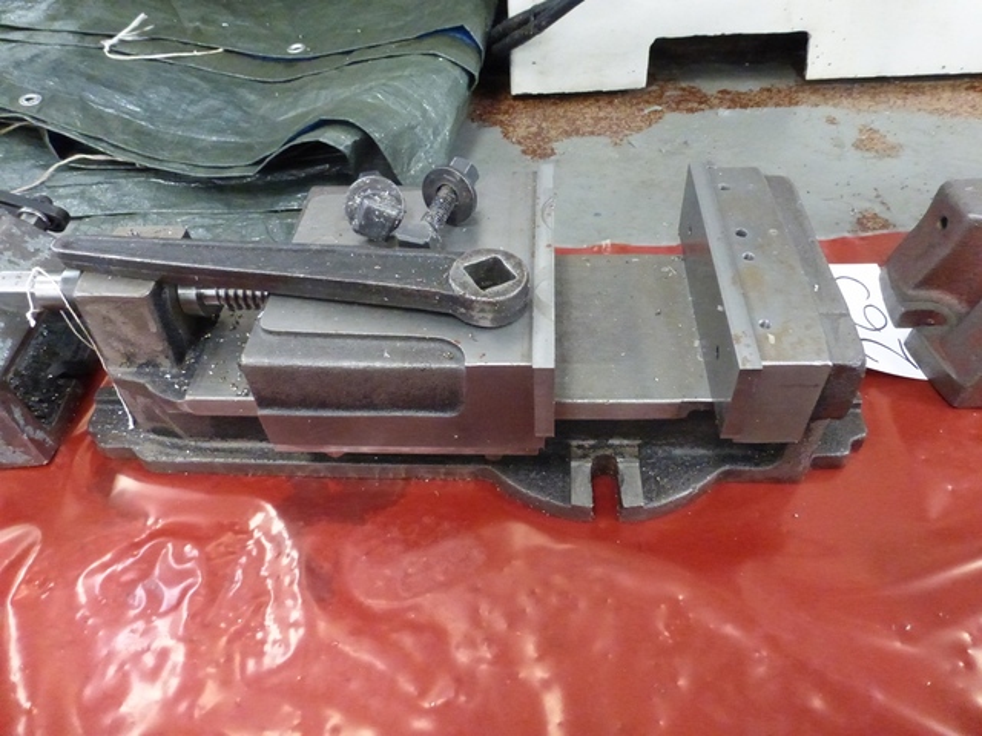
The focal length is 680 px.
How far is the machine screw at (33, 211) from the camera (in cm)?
48.9
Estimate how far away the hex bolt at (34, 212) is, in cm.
48.9
